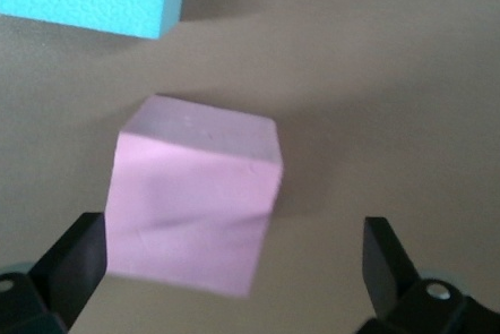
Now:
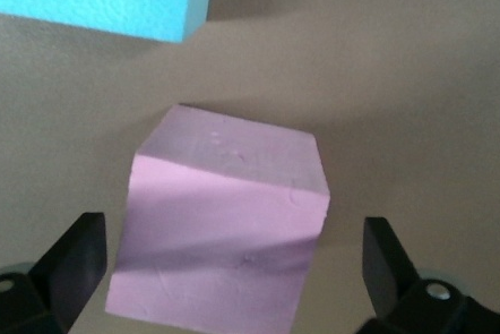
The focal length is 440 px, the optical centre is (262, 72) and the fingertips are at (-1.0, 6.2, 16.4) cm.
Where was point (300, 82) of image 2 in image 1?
[261, 74]
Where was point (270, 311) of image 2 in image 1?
[234, 264]
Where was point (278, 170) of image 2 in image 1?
[241, 146]
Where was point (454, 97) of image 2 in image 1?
[394, 86]
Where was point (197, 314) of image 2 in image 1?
[172, 267]
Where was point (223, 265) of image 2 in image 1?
[194, 225]
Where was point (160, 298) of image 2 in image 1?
[141, 254]
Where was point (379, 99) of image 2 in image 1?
[329, 87]
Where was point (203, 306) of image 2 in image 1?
[177, 260]
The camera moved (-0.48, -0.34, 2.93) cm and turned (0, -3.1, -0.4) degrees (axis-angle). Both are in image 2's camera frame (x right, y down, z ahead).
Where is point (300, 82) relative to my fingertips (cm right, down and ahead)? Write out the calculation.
Same point in image 1: (261, 74)
Lens distortion: small
Corrected for the turn = (261, 74) rotated by (0, 3.1, 0.4) degrees = (285, 74)
Shift in x = 285 - 300 = -15 px
Pixels from centre = 285 - 262 = 23 px
Depth = (focal length * move right - pixels from centre * move ahead) / shift = (440 * (-0.48) - 23 * 2.93) / (-15) = (-211.2 - 67.39) / (-15) = -278.59 / (-15) = 18.6 cm
Right of the camera = (x - centre x) * depth / focal length = (300 - 262) * 18.6 / 440 = 1.6 cm
Down from the camera = (y - centre y) * depth / focal length = (82 - 72) * 18.6 / 440 = 0.4 cm
From the fingertips = (right, down, depth) - fingertips = (1.6, 0.4, 18.6) - (-1.0, 6.2, 16.4) = (2.6, -5.8, 2.2) cm
Is that point where the fingertips would close? no
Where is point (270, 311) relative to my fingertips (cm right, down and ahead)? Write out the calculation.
Same point in image 1: (234, 264)
Lens distortion: small
Corrected for the turn = (234, 264) rotated by (0, 3.1, 0.4) degrees = (257, 263)
Shift in y = 263 - 311 = -48 px
Pixels from centre = 263 - 72 = 191 px
Depth = (focal length * move down - pixels from centre * move ahead) / shift = (440 * (-0.34) - 191 * 2.93) / (-48) = (-149.6 - 559.63) / (-48) = -709.23 / (-48) = 14.8 cm
Right of the camera = (x - centre x) * depth / focal length = (270 - 262) * 14.8 / 440 = 0.3 cm
Down from the camera = (y - centre y) * depth / focal length = (311 - 72) * 14.8 / 440 = 8.0 cm
From the fingertips = (right, down, depth) - fingertips = (0.3, 8.0, 14.8) - (-1.0, 6.2, 16.4) = (1.3, 1.8, -1.6) cm
Is that point where the fingertips would close? maybe
